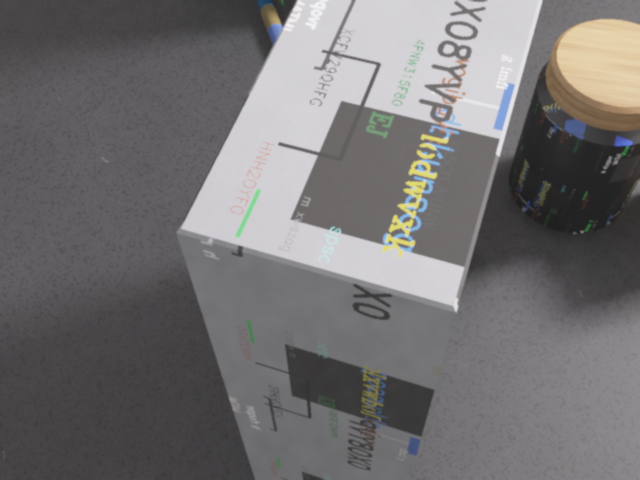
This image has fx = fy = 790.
Which is further off, the jar at <582, 130> or the surface at <377, 53>? Use a full sentence.

Of the jar at <582, 130> and the surface at <377, 53>, the one farther from the camera is the jar at <582, 130>.

The surface at <261, 432> and the surface at <108, 323>: how much farther off is the second one? Use a full sentence.

The distance from the camera to the surface at <108, 323> exceeds that to the surface at <261, 432> by 13.3 centimeters.

camera to the surface at <417, 174> distance pls
Use a full sentence.

Relative to the camera, the surface at <417, 174> sits at a depth of 16.4 centimeters.

how far is the surface at <261, 432> from the jar at <582, 130> in real life
Use a full sentence.

Measured point to point, the jar at <582, 130> and the surface at <261, 432> are 19.6 centimeters apart.

Taking depth into account, what's the distance between the surface at <243, 332> and the surface at <417, 174>? Use a full sentence.

Going straight from the surface at <243, 332> to the surface at <417, 174> covers 5.9 centimeters.

the surface at <243, 332> or the surface at <620, 194> nearer to camera
Use a full sentence.

Of the surface at <243, 332> and the surface at <620, 194>, nearest the camera position is the surface at <243, 332>.

